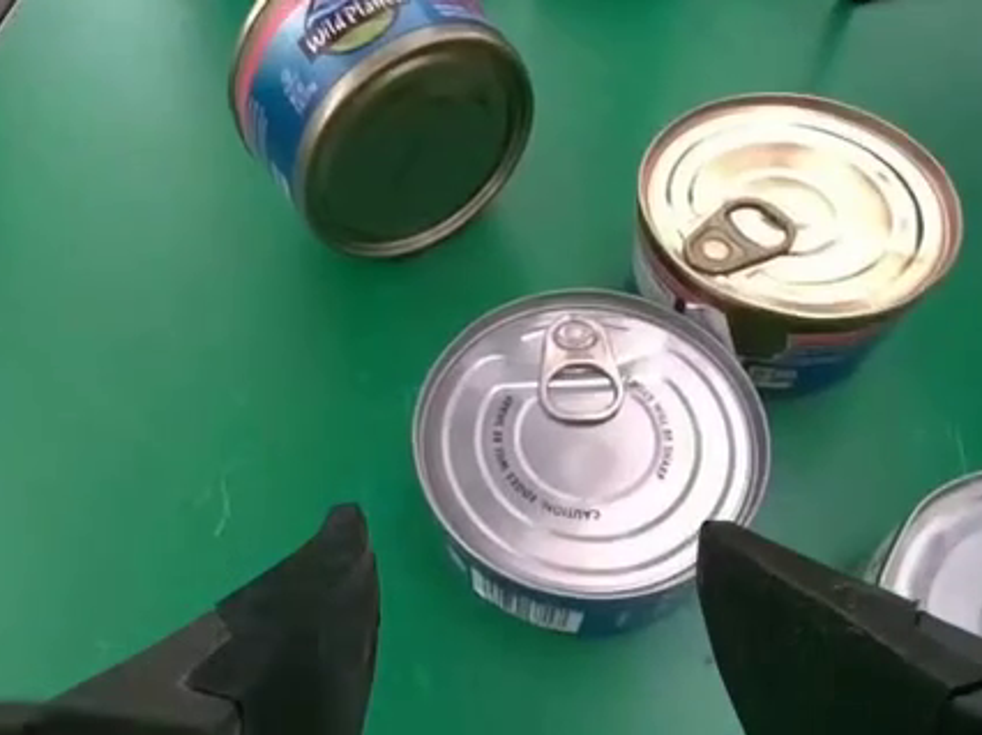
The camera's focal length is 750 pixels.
> In the camera image, the upright silver can seen at (593,450) is absent from which side of the gold-lidded can seen at (801,220): left or right?
right
> Sweeping a vertical line from the image's left edge toward its right, would it reach the gold-lidded can seen at (801,220) before the upright silver can seen at (593,450)?
no
